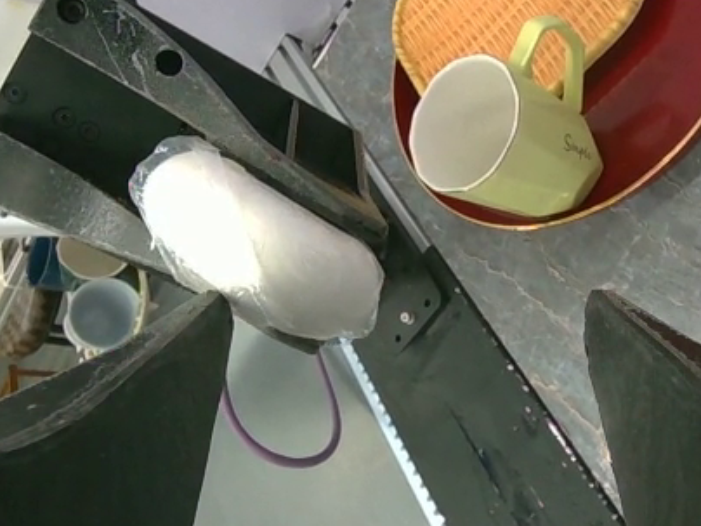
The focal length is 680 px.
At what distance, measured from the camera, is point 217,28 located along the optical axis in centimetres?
73.6

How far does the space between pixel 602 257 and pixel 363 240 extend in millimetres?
311

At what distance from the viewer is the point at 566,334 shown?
44.0cm

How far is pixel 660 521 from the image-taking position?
0.104 m

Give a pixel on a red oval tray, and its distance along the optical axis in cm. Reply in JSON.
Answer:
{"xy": [698, 2], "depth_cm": 39.6}

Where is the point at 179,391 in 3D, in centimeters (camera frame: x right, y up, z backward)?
(-2.8, -2.1, -11.9)

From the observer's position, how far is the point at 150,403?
0.107m

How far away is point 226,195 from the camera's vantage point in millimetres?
155

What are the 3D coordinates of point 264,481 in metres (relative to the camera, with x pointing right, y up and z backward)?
(-0.079, -0.204, -0.661)

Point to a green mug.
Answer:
(507, 141)

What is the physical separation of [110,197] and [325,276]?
0.280ft

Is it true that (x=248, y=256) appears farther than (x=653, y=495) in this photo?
Yes

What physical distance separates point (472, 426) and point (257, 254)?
1.226 ft

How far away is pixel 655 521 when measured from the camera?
10.5cm

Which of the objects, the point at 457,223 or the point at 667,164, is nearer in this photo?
the point at 667,164

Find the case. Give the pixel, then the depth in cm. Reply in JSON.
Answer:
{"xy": [255, 245], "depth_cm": 14.7}

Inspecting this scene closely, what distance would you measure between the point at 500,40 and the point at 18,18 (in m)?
0.375

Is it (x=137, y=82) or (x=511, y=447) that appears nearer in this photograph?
(x=137, y=82)

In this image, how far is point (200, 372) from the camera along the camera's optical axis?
0.131 m

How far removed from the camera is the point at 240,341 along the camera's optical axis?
2.409 ft
